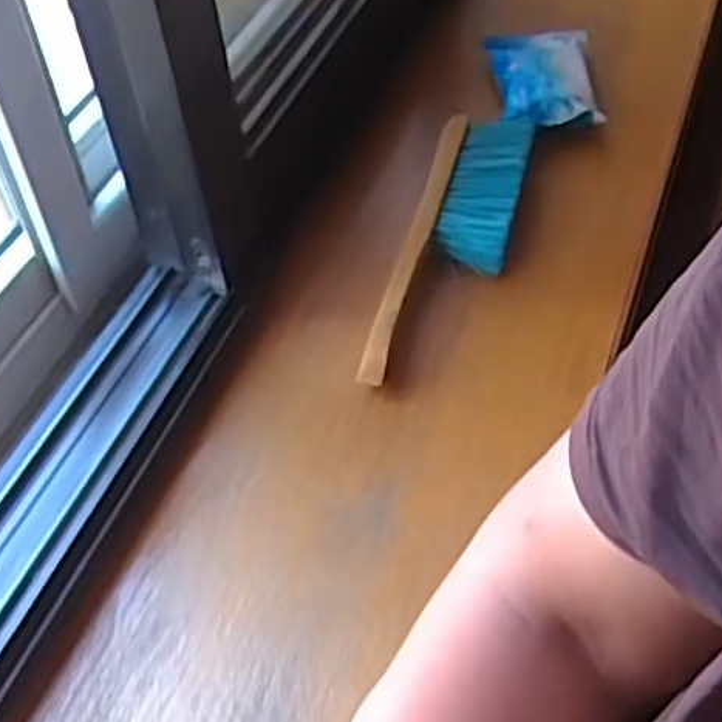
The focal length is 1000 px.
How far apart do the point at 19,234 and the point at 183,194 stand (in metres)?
0.159

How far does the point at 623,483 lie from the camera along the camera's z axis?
0.307m

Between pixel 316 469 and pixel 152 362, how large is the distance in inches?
6.25

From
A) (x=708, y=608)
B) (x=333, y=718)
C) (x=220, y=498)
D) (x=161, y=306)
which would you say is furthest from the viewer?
(x=161, y=306)

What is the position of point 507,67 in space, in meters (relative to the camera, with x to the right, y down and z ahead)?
(0.149, -0.298, 1.011)

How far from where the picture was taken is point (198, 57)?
0.773m

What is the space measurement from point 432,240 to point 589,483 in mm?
511

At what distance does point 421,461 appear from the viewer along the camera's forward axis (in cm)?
69.7

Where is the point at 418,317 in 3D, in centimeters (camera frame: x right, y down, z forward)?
(4.4, -3.3, 75.8)

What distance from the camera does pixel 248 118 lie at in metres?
0.812

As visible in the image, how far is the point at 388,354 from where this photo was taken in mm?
730

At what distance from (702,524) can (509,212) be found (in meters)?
0.579

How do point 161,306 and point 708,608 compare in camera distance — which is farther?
point 161,306

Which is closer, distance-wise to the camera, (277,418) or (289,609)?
(289,609)

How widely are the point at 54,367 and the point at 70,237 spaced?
4.17 inches

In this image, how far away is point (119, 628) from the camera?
0.616m

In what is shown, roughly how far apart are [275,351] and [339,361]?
0.176ft

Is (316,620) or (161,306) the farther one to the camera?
(161,306)

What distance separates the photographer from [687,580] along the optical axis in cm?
28.9

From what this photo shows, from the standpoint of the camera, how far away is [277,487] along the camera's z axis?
2.260ft

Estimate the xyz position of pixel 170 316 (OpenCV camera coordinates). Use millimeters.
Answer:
(-150, -35, 790)

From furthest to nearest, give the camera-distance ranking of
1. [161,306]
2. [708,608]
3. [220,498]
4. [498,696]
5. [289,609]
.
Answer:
[161,306]
[220,498]
[289,609]
[498,696]
[708,608]

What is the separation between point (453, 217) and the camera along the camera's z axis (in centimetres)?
84.2
